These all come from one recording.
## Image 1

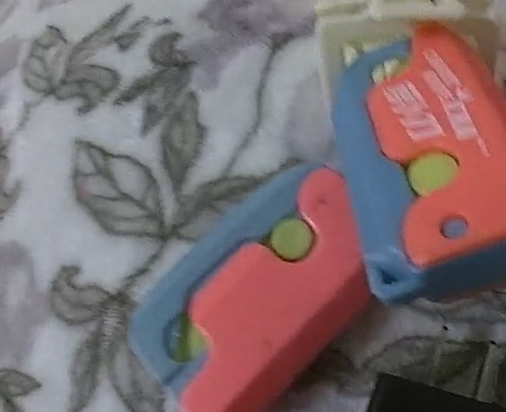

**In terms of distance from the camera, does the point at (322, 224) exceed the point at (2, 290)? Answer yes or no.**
no

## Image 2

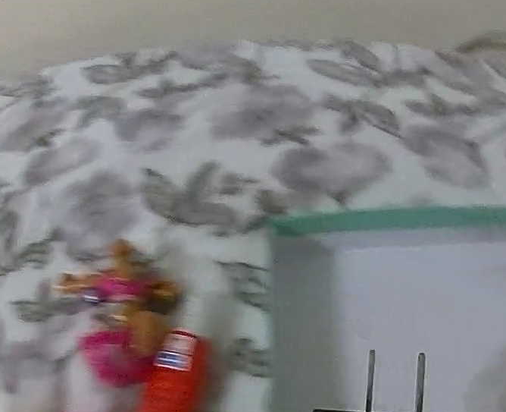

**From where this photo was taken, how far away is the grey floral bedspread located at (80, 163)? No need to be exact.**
13 in

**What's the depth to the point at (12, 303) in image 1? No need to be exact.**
6 in

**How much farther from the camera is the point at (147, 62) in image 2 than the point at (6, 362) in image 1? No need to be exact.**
10 in

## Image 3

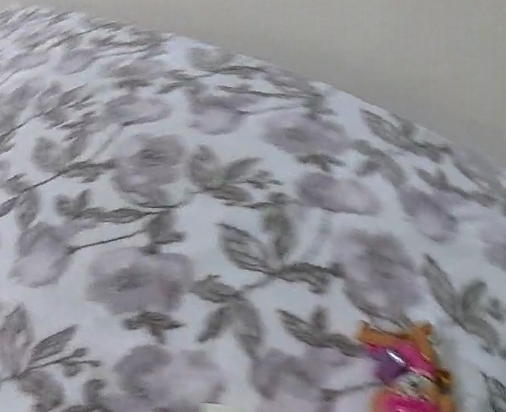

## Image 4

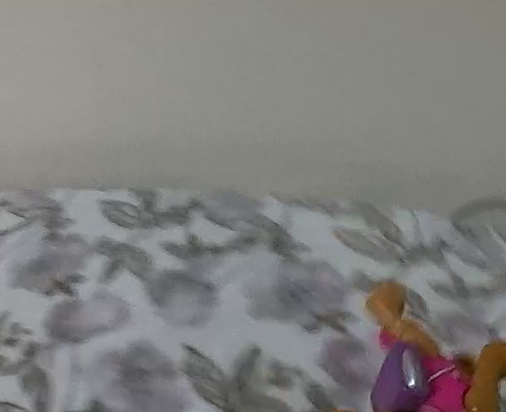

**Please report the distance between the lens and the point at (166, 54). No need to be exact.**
15 in

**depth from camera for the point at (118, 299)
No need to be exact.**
13 in

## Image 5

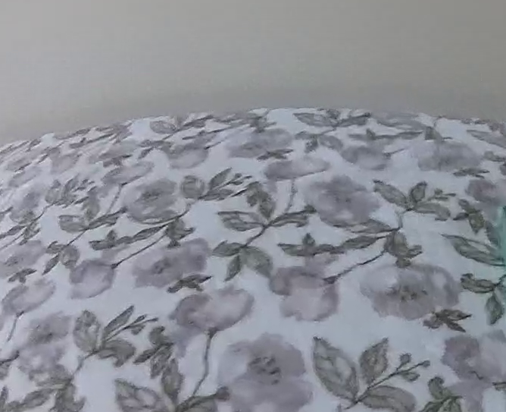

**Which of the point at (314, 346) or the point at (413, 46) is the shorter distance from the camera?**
the point at (314, 346)

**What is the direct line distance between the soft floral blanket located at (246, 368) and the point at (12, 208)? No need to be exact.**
18 in

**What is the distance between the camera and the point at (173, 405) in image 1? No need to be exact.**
5 in

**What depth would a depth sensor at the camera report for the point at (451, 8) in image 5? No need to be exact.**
20 in

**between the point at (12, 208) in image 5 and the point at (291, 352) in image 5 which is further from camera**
the point at (12, 208) in image 5

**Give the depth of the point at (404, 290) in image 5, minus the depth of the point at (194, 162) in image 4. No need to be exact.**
-4 in

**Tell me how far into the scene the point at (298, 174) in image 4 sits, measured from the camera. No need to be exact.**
17 in

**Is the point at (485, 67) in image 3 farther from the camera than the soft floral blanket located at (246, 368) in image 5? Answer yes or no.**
yes

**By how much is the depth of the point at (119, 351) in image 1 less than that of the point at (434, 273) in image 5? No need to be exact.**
8 in

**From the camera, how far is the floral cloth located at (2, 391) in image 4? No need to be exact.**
11 in

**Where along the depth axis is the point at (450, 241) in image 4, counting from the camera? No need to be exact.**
15 in

